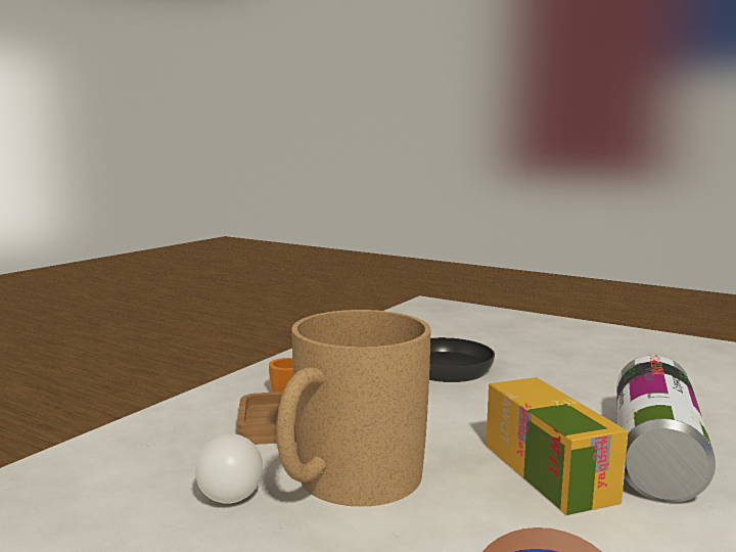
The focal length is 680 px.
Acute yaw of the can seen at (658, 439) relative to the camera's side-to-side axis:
71 deg
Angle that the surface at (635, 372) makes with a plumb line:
53 deg
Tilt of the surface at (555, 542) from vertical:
86 deg
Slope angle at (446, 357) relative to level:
0 deg
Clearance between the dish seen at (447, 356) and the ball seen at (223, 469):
219 millimetres
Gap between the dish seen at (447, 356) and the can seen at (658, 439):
118 millimetres
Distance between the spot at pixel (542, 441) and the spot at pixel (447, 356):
254 millimetres
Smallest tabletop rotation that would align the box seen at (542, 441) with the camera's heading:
20 deg
